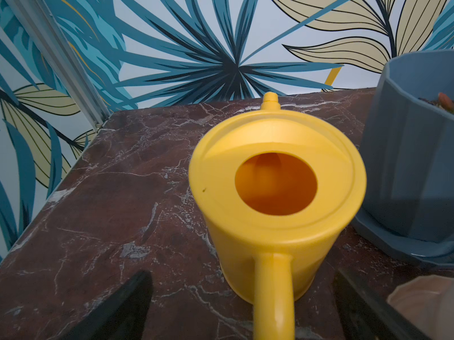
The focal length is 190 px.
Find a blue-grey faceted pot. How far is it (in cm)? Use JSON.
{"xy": [438, 158], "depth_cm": 11.9}
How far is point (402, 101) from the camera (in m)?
0.13
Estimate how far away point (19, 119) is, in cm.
28.6
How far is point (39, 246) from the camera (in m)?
0.21
